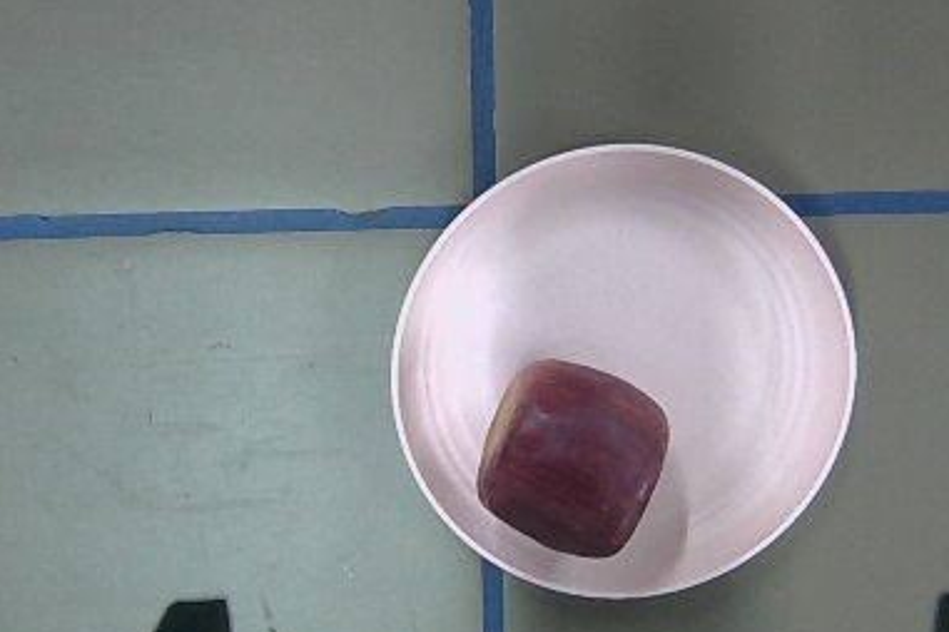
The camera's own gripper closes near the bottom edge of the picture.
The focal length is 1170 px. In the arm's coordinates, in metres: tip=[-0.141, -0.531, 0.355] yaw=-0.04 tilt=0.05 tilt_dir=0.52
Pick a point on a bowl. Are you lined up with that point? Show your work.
Bowl: pixel (643, 262)
Spot straight below the gripper: (504, 289)
Gap right in the picture: about 0.061 m
Gap up in the picture: about 0.010 m
Picture right, in the arm's axes = (cos(yaw), sin(yaw)) = (cos(-0.04), sin(-0.04)) = (0.999, -0.040)
Picture up, in the arm's axes = (-sin(yaw), cos(yaw)) = (0.040, 0.999)
Move = gap right * picture right + gap up * picture up = 0.061 * (0.999, -0.040) + 0.010 * (0.040, 0.999) = (0.061, 0.008) m
Target = tip + move = (-0.141, -0.531) + (0.061, 0.008) = (-0.080, -0.523) m
Length of the move = sqrt(0.061^2 + 0.008^2) = 0.062 m
Lined up (within 0.02 m)? 0.062 >= 0.02, so no
